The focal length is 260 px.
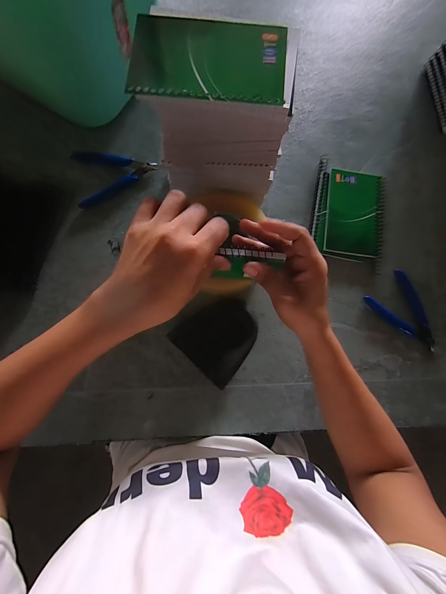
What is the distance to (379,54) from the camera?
0.44 m

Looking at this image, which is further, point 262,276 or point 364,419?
point 364,419

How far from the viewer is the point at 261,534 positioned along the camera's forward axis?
0.662ft

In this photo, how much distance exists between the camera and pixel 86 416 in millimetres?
346

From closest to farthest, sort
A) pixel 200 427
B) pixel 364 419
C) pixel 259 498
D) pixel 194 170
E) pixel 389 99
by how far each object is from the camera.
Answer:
pixel 259 498, pixel 364 419, pixel 194 170, pixel 200 427, pixel 389 99

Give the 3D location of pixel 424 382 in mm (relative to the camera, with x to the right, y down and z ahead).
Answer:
(287, 122, 363)

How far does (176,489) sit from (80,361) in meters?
0.13

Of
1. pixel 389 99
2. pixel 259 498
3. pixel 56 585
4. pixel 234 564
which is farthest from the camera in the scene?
pixel 389 99

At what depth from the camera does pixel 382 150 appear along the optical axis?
1.363ft

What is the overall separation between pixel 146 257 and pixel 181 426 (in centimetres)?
26.1

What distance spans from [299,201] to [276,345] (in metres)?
0.23

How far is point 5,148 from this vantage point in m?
0.39

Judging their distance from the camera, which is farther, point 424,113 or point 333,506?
point 424,113

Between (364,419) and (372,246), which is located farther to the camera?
(372,246)

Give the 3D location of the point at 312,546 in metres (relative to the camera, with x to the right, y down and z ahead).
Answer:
(0.065, 0.181, 0.186)

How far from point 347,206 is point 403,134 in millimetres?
176

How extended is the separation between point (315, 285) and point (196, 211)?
0.424 feet

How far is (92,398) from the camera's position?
34.8 centimetres

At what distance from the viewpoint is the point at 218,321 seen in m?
0.34

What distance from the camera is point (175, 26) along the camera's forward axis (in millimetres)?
221

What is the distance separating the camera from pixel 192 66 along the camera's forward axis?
0.21 m

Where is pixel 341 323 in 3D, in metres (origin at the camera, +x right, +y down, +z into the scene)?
(0.174, 0.039, 0.376)

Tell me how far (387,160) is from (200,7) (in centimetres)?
41.9
